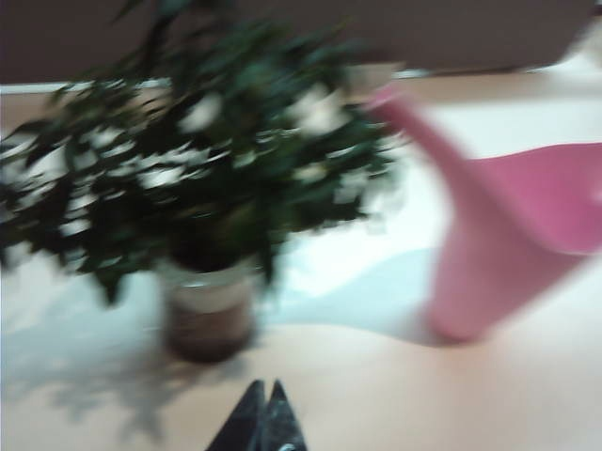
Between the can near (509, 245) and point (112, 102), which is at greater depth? the can near (509, 245)
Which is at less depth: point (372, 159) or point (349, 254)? point (372, 159)
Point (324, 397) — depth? 41.9 centimeters
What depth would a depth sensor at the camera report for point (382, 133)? 23.8 centimeters
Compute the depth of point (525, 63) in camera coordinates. 89.8 centimeters
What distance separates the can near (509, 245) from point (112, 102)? 28.6 centimeters
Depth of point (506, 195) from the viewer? 29.1 centimeters
